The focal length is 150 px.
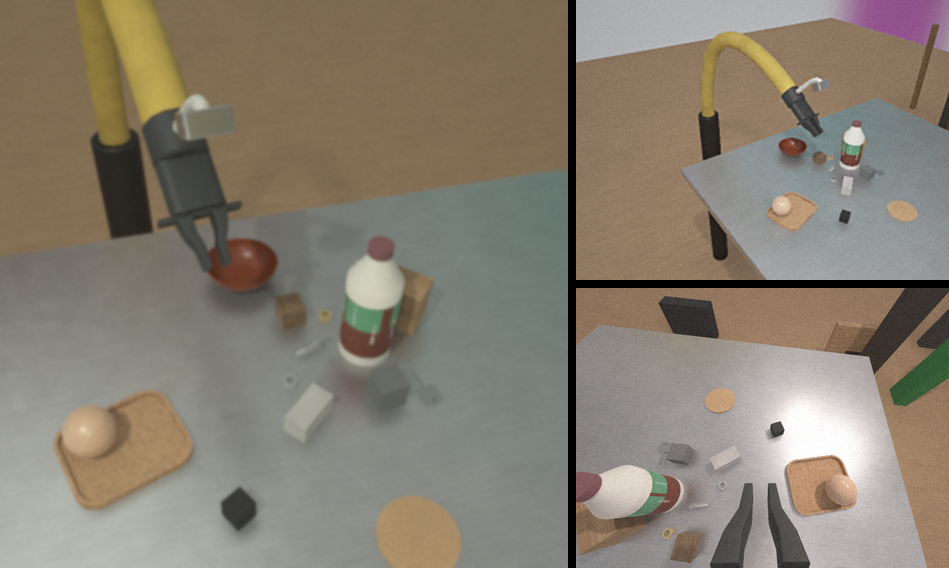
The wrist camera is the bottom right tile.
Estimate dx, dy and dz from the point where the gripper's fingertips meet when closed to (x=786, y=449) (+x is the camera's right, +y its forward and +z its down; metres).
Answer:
(0.062, 0.232, -0.004)

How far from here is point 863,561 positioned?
267mm

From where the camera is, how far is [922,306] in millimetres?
879

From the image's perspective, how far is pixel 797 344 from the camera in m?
2.012

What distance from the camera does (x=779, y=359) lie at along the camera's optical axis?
50.7 cm

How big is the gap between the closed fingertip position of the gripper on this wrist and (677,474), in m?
0.277

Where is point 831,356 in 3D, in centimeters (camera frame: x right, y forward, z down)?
(24.4, 52.2, -25.5)

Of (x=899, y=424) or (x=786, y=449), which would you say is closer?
(x=786, y=449)

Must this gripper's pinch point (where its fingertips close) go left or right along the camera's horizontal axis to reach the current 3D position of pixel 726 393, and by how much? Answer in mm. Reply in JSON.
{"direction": "left", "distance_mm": 105}

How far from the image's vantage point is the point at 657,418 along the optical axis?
389 mm

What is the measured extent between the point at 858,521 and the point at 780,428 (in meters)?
0.248

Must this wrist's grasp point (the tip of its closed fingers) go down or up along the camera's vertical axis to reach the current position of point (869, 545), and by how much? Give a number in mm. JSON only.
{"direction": "down", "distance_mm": 167}

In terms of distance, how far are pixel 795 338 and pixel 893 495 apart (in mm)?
2252

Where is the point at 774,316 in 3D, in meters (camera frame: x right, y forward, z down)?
(0.190, 2.324, -1.774)

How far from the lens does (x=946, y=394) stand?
1.670 m

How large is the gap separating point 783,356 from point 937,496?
169.1 centimetres

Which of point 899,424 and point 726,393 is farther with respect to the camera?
point 899,424

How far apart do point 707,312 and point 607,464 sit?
77.58 inches

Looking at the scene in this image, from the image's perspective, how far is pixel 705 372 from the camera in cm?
47.1

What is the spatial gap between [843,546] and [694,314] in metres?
2.323

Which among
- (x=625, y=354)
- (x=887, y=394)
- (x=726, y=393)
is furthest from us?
(x=887, y=394)

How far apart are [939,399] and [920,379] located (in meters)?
0.631

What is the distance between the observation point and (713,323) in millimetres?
1862

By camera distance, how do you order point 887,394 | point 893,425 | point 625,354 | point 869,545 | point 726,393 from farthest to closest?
point 887,394 > point 893,425 > point 625,354 > point 726,393 > point 869,545

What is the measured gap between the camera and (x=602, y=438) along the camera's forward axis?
361mm

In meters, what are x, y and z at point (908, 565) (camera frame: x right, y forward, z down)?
(0.266, 0.266, 0.251)

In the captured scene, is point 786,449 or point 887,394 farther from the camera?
point 887,394
